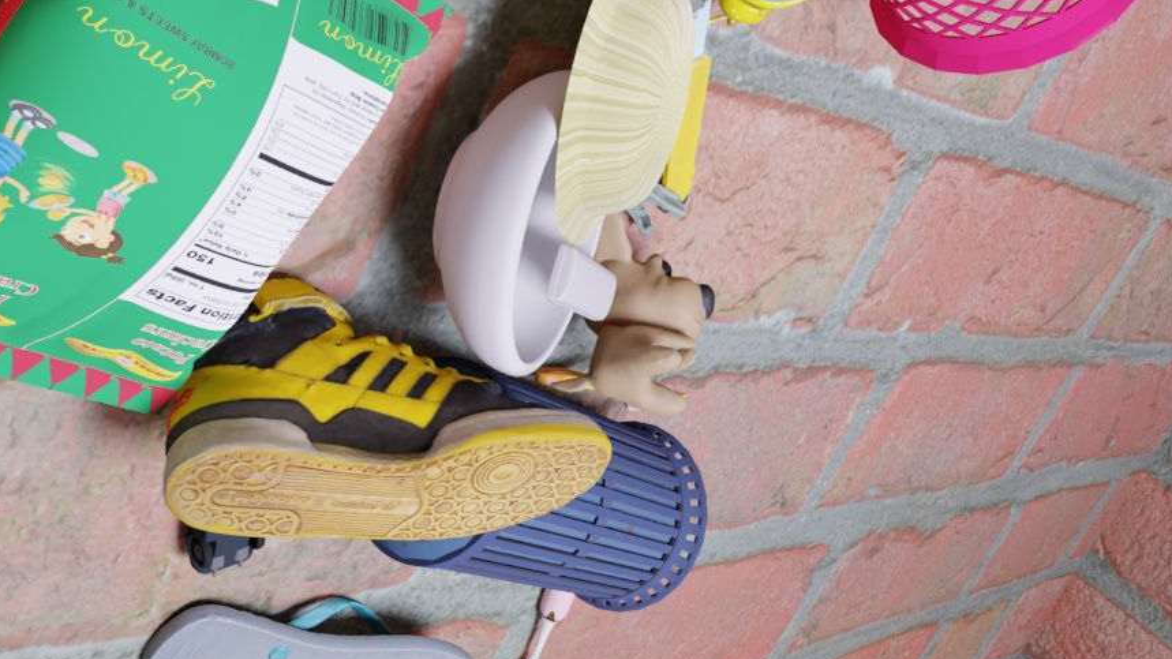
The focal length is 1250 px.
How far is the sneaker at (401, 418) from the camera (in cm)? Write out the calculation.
Edge pixels: (226, 333), (574, 500)
Physical size across the view ≈ 21.1 cm
Size in the image = sqrt((574 - 226)^2 + (500 - 333)^2) = 386 px
Distance = focal length * physical size / size in the image = 1250 * 21.1 / 386 = 68.3 cm
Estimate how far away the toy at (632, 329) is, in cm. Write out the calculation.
Edge pixels: (619, 213), (561, 390)
Physical size across the view ≈ 12.5 cm
Size in the image = sqrt((619 - 561)^2 + (390 - 213)^2) = 186 px
Distance = focal length * physical size / size in the image = 1250 * 12.5 / 186 = 84.0 cm
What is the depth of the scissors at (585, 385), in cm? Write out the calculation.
Edge pixels: (533, 375), (683, 405)
Physical size across the view ≈ 10.9 cm
Size in the image = sqrt((683 - 533)^2 + (405 - 375)^2) = 153 px
Distance = focal length * physical size / size in the image = 1250 * 10.9 / 153 = 89.1 cm
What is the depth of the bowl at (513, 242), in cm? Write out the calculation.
Edge pixels: (490, 113), (546, 361)
Physical size across the view ≈ 14.6 cm
Size in the image = sqrt((546 - 490)^2 + (361 - 113)^2) = 254 px
Distance = focal length * physical size / size in the image = 1250 * 14.6 / 254 = 71.9 cm
